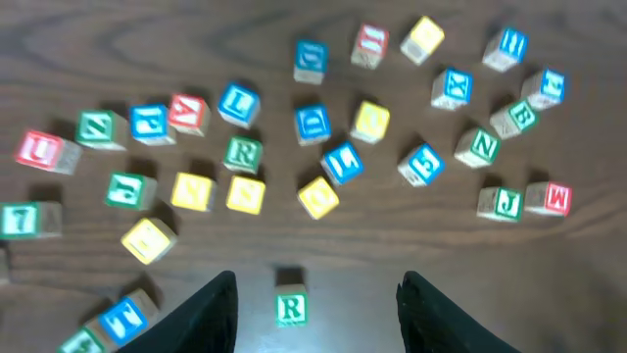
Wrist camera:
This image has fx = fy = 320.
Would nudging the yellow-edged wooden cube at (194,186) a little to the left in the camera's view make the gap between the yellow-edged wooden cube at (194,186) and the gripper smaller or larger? larger
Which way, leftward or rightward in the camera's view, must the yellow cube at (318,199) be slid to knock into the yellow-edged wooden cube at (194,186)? leftward
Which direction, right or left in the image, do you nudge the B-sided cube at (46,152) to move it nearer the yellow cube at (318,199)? right
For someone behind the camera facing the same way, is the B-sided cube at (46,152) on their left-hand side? yes
